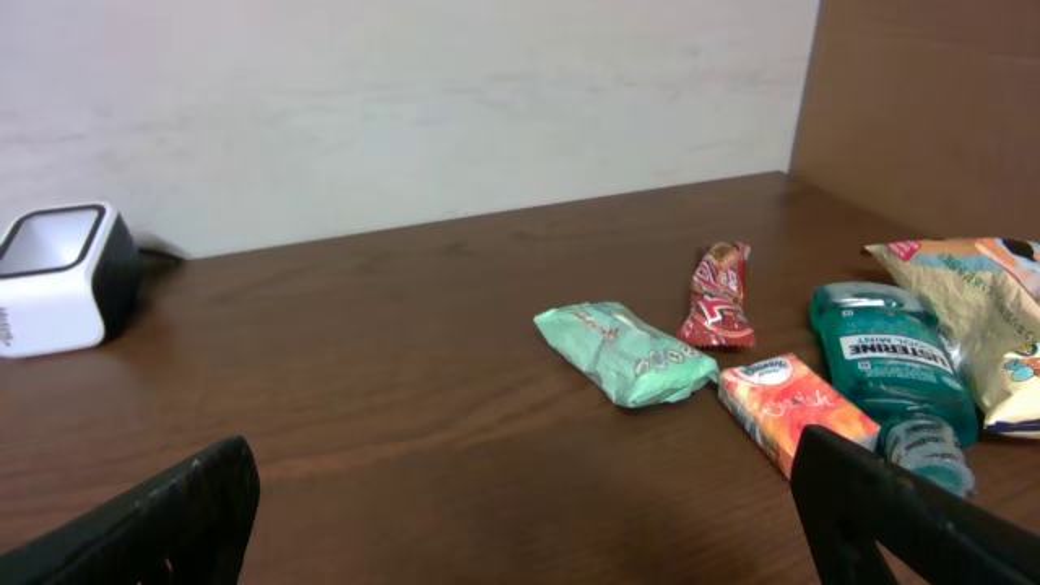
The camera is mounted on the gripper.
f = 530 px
Input: The green packet located at (644, 366) — real length?
A. 9.6 inches B. 4.5 inches
Output: B
Input: The red candy bar located at (717, 327) from the teal mouthwash bottle located at (875, 322), distance?
A. 7.4 inches B. 3.9 inches
Output: B
